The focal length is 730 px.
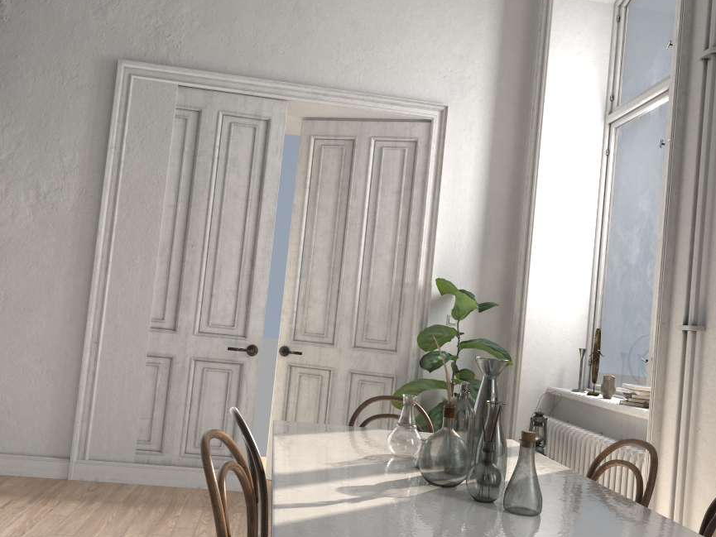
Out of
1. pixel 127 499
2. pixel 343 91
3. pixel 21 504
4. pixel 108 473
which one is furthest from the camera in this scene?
pixel 343 91

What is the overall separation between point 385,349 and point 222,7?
2.75m

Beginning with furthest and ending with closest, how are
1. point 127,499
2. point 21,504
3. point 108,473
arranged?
point 108,473 > point 127,499 > point 21,504

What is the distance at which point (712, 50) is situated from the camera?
9.97 feet

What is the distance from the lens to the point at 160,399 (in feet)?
17.0

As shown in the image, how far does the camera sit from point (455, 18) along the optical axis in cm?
556

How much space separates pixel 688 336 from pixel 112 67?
4.18 m

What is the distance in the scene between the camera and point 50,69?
5.20 metres

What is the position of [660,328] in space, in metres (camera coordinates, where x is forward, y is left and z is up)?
(3.21, -1.33, -0.26)

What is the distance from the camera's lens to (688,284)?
3036mm

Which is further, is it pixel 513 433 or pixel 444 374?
pixel 444 374

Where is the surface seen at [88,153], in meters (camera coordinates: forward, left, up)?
(5.19, 1.89, 0.80)

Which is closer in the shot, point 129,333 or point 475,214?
point 129,333

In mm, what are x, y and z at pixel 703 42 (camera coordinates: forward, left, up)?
(3213, -1511, 989)

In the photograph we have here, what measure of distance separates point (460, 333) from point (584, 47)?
224 centimetres

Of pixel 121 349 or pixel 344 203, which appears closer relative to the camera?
pixel 121 349

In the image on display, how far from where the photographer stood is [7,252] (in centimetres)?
508

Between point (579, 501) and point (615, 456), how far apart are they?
1807mm

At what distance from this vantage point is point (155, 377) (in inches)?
204

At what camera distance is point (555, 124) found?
5.21 metres

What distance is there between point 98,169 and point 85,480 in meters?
2.15

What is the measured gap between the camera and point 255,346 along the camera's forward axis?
5.24m

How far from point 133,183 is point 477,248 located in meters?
2.52
